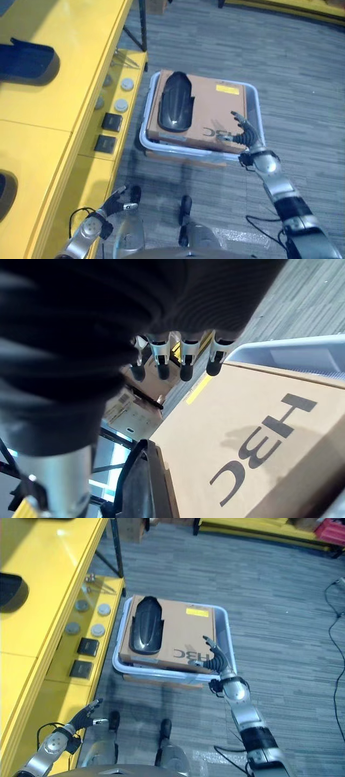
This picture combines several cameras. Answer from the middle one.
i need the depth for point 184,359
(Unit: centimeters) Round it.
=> That's 16 cm.
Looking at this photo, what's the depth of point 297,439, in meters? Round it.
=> I'd estimate 0.19 m.
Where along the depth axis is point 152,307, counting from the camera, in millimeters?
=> 67 mm, roughly.
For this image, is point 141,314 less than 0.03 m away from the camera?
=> No.
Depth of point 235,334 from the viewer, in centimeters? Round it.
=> Approximately 10 cm.
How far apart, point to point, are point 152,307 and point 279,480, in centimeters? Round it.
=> Just about 21 cm.
